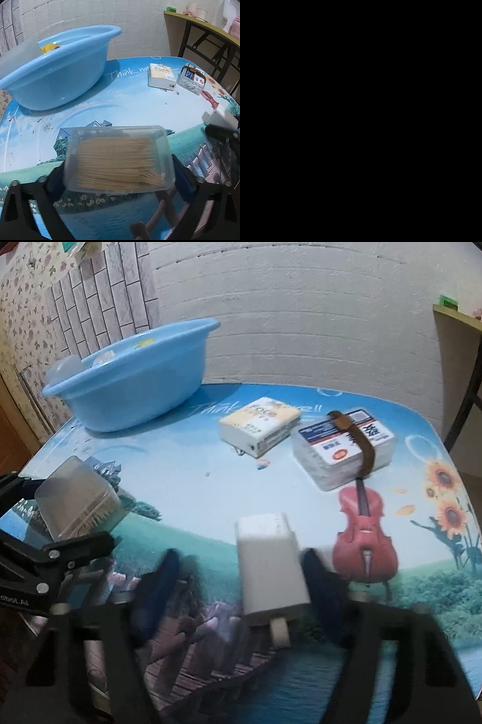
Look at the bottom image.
<question>What's the additional depth of the basin @ (x=132, y=387) compared with the white charger @ (x=268, y=565) (mm)? Leave out the unit.</question>
<answer>101</answer>
<question>Give me the depth of pixel (x=109, y=609). Report lengths in mm. Leave out the unit.</question>
<answer>61</answer>
<question>Pick the farther one: pixel (x=62, y=515) or pixel (x=208, y=655).</question>
<answer>pixel (x=62, y=515)</answer>
<question>Estimate the real-world distance between the basin @ (x=132, y=387) and pixel (x=109, y=609). Report lengths in mm. Leave out the unit.</question>
<answer>199</answer>
<question>closest to cam between pixel (x=256, y=562) and pixel (x=96, y=593)?</question>
<answer>pixel (x=256, y=562)</answer>
<question>I'd like the distance from the camera to pixel (x=368, y=503). Report lengths in mm. Leave out the unit.</question>
<answer>141</answer>
<question>does pixel (x=404, y=591) exceed 230 mm in distance from the camera</question>
<answer>No</answer>
